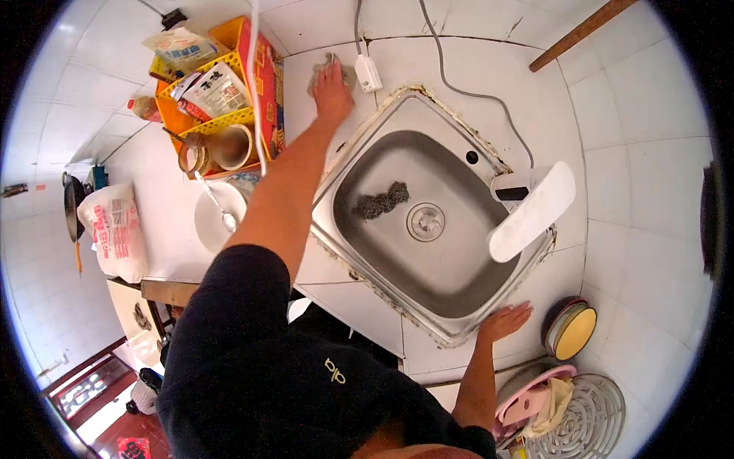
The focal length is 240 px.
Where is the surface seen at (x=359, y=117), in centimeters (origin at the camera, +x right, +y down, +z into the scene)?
(0.0, -23.9, 50.3)

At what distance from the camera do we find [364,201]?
660 mm

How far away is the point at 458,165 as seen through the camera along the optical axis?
23.15 inches

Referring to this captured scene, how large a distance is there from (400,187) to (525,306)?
486mm

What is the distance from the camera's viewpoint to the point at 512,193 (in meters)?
0.442

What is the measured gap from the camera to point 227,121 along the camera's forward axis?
409 mm

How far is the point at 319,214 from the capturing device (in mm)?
544

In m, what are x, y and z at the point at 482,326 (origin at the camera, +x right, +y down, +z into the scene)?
(0.320, 0.274, 0.512)

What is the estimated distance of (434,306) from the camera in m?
0.620

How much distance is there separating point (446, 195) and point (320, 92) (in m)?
0.439

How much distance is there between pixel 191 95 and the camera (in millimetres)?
331

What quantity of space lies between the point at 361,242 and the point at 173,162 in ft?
2.117

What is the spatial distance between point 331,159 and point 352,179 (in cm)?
12.3

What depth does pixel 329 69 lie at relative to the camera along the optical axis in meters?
0.460

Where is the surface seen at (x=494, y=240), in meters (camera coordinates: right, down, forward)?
(0.169, 0.023, 0.261)

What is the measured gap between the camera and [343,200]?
64.5 cm
